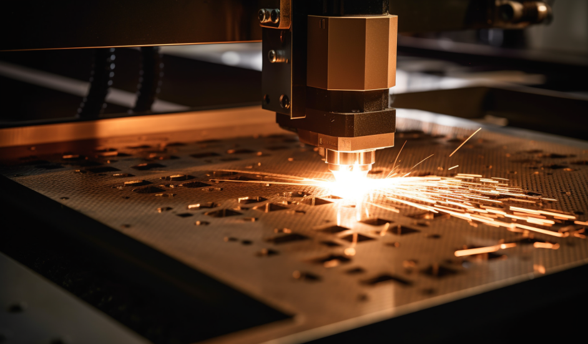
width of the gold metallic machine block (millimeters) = 56
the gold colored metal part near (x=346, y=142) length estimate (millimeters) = 62
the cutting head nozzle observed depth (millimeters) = 632
